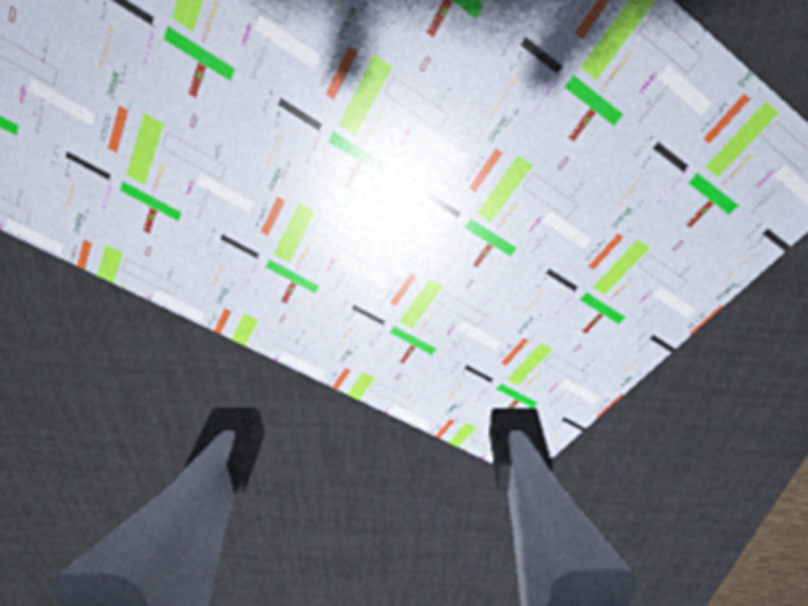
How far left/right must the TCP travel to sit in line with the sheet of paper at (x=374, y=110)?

left by 6 millimetres

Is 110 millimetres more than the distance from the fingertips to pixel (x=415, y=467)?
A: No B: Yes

A

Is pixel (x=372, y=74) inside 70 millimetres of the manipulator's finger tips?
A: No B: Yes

A

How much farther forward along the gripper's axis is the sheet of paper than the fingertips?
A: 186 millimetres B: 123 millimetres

B

